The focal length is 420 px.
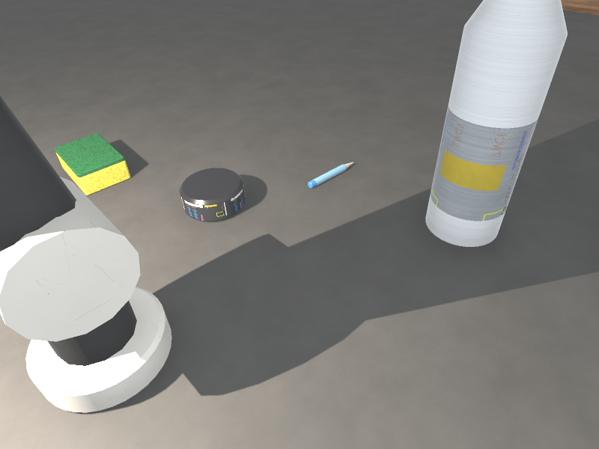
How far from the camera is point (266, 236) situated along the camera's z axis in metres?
0.53

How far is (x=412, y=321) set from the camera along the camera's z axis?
42.6cm

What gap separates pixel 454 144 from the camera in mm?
445

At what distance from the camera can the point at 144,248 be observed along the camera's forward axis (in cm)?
52.3

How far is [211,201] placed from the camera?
53.7 centimetres

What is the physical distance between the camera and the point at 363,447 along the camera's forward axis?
1.097ft

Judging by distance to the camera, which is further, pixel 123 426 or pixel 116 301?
pixel 123 426

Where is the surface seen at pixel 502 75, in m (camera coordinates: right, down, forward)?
(0.181, -0.133, 0.378)

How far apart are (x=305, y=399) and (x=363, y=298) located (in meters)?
0.13

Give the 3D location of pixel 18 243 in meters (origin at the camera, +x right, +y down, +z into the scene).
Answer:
(-0.177, 0.012, 0.267)

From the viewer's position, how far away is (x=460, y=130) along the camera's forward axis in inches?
16.97

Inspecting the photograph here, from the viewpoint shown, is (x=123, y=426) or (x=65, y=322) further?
(x=123, y=426)

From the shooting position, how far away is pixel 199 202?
1.764ft

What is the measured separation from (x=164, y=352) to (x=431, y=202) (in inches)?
13.51

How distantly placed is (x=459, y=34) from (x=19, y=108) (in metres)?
1.07

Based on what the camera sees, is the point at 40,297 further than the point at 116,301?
No

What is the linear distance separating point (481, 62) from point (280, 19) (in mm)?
1087

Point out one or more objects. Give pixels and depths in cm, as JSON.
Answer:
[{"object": "sponge", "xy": [93, 163], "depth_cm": 61.1}, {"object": "can", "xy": [213, 194], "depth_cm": 54.6}, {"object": "pen", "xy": [328, 175], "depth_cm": 62.0}]
